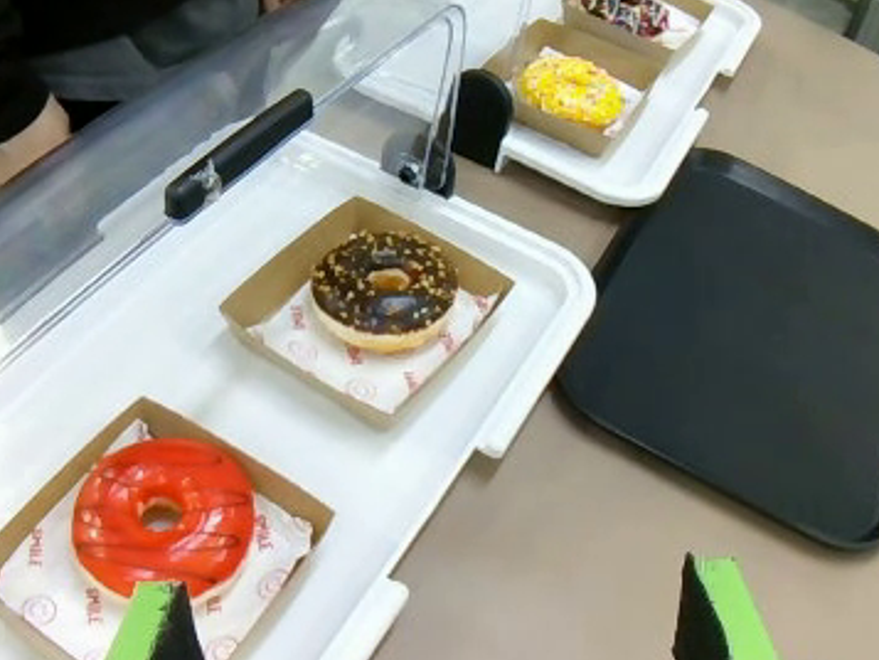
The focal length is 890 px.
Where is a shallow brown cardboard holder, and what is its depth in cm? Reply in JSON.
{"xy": [284, 491], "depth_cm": 45.8}
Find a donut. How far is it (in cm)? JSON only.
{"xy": [163, 513], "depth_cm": 43.8}
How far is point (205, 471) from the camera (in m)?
0.447
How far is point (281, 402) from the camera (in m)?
0.521
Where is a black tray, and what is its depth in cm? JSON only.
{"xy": [754, 341], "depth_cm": 60.9}
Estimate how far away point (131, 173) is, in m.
0.370
